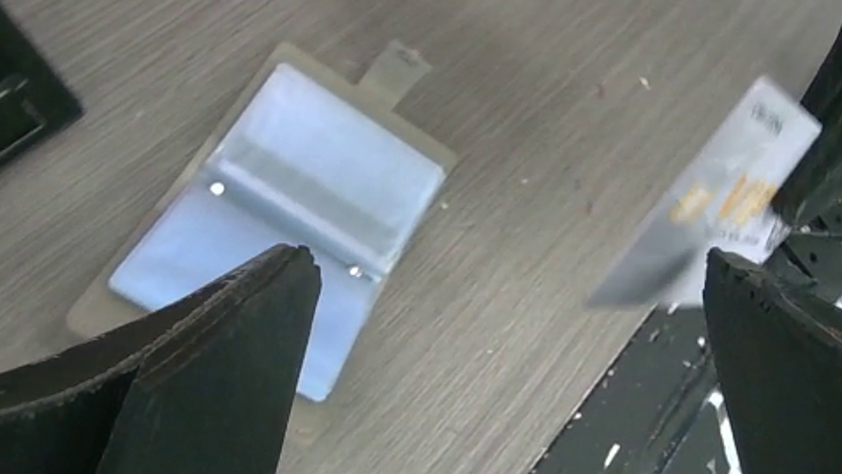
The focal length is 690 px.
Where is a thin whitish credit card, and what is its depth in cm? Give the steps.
Pixel: (719, 205)
Edge pixels: (653, 304), (806, 112)
Span in the image = √((806 − 653)² + (304 − 112)²) = 246 px
Real span ≈ 5.4 cm
Distance from the camera = focal length × real span ÷ span in the image = 690 × 5.4 ÷ 246 = 15.1 cm
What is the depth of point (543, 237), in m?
0.378
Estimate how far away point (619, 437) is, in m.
0.374
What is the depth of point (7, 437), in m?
0.058
